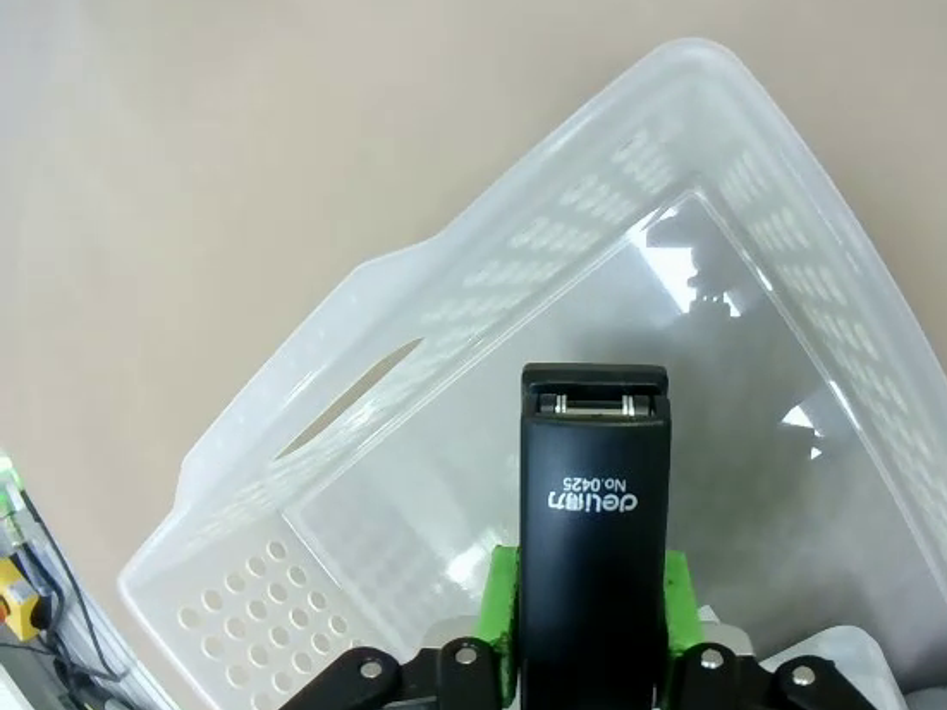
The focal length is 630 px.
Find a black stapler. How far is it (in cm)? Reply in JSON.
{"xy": [593, 542], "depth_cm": 10.5}
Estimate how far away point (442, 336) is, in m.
0.192
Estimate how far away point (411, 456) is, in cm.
21.0
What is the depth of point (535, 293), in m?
0.177
